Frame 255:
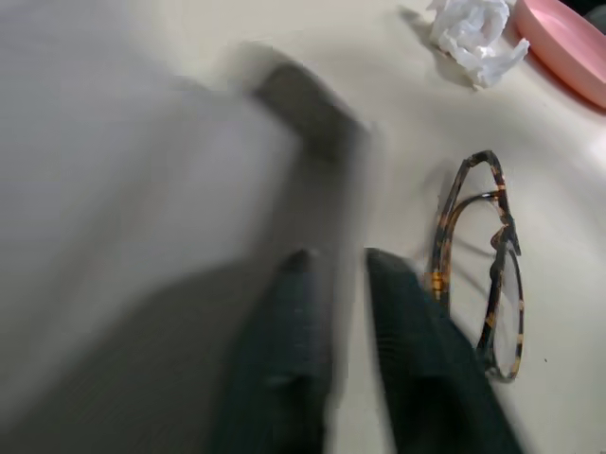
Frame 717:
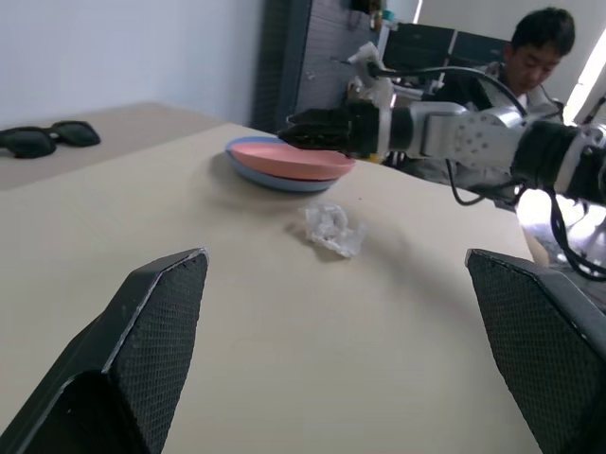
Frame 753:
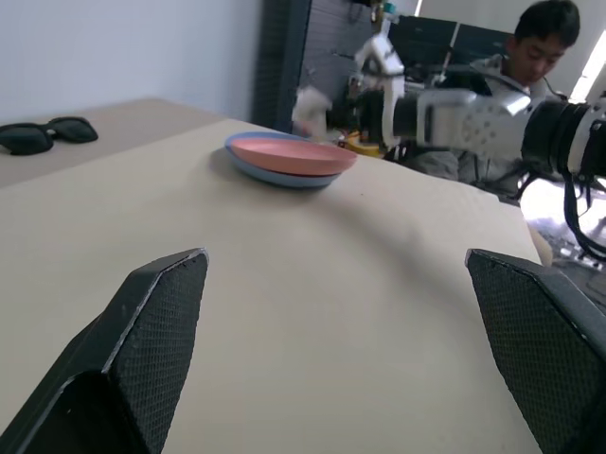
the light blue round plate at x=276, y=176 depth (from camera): 50.2 cm
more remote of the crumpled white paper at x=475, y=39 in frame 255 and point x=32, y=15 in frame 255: the crumpled white paper at x=475, y=39 in frame 255
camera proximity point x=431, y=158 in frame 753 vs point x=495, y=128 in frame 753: point x=495, y=128 in frame 753
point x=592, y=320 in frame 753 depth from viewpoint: 6.4 cm
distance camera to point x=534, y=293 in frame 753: 7.3 cm
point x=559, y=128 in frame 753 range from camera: 33.9 cm
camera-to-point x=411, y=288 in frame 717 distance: 38.4 cm
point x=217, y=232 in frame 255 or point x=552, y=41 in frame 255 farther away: point x=552, y=41 in frame 255
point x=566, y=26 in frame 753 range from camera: 95.2 cm
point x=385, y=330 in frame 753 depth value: 31.0 cm
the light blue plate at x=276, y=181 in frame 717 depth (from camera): 51.0 cm
